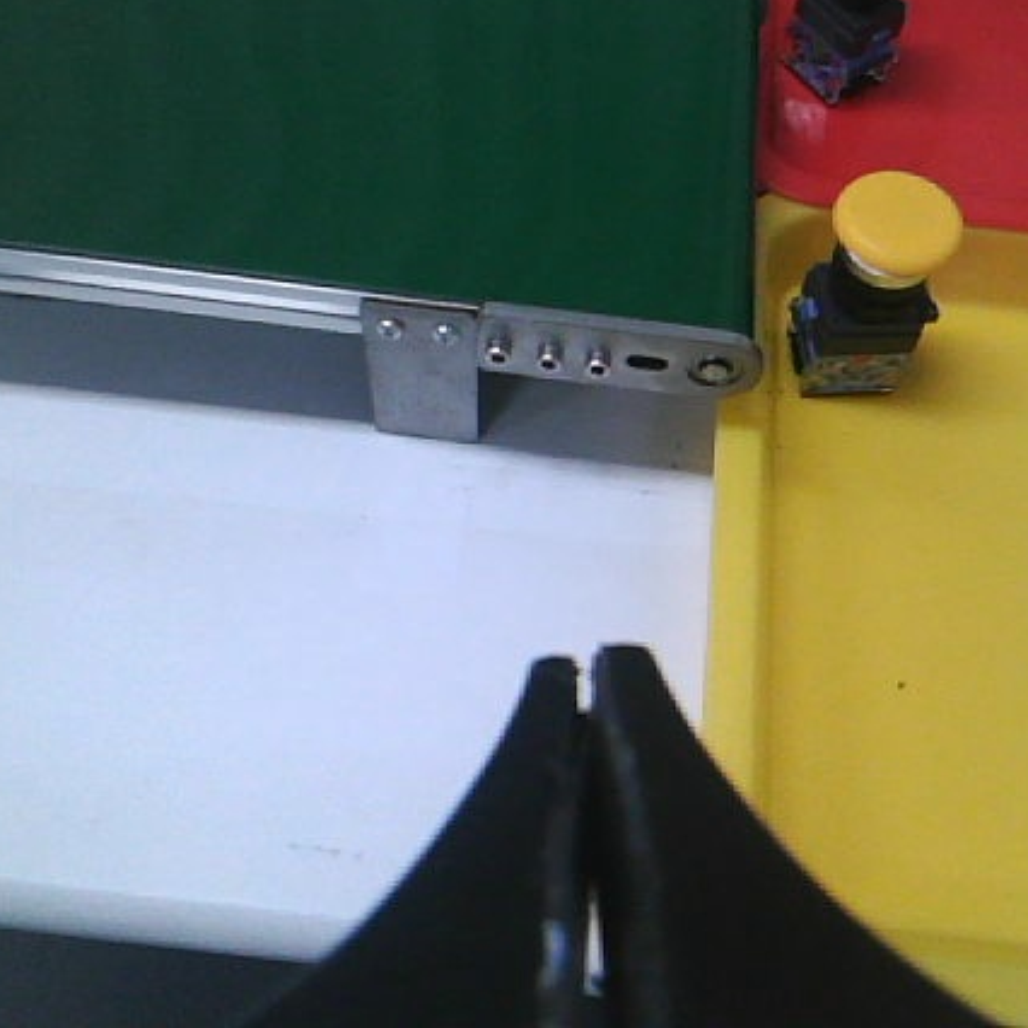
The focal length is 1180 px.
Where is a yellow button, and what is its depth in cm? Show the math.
Position in the image: (894, 218)
Opposite edges: (854, 178), (939, 263)
Size in pixels = sqrt((939 - 854)^2 + (263 - 178)^2) = 120 px
True size ≈ 3.7 cm
Depth = focal length * true size / size in pixels = 1180 * 3.7 / 120 = 36.4 cm
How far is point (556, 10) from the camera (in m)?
0.39
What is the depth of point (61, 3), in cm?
37.5
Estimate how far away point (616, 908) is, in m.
0.09
